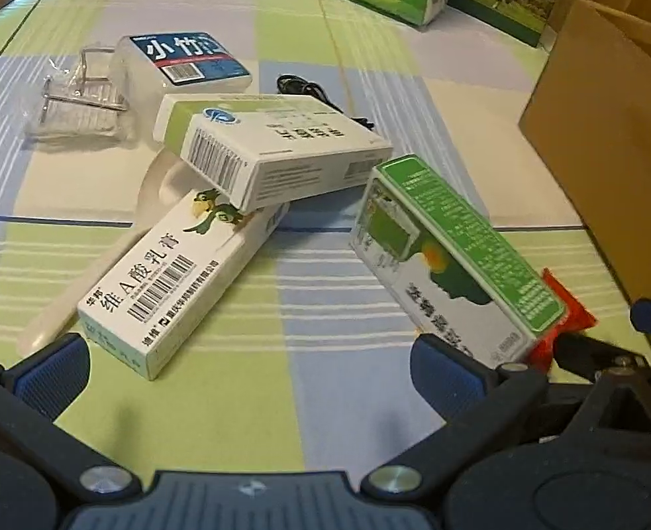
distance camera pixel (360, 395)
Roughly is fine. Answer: I'd say 22 cm.
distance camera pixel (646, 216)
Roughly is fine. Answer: I'd say 28 cm.
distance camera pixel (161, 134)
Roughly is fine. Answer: I'd say 23 cm.
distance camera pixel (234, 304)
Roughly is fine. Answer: I'd say 24 cm.
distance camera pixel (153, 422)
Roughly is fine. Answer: I'd say 19 cm.
